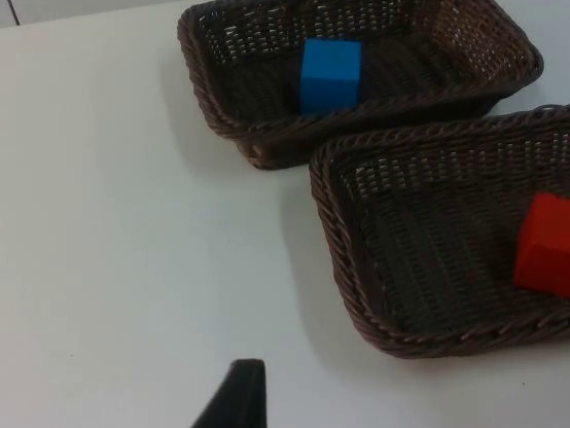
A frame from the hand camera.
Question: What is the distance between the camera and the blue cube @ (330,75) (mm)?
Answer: 531

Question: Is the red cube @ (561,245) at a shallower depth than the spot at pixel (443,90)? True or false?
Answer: True

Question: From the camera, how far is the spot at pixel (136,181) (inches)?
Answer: 21.5

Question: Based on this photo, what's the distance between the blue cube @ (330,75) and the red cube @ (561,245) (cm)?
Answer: 22.8

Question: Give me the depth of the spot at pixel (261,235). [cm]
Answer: 50.5

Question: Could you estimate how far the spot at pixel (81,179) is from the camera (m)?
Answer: 0.547

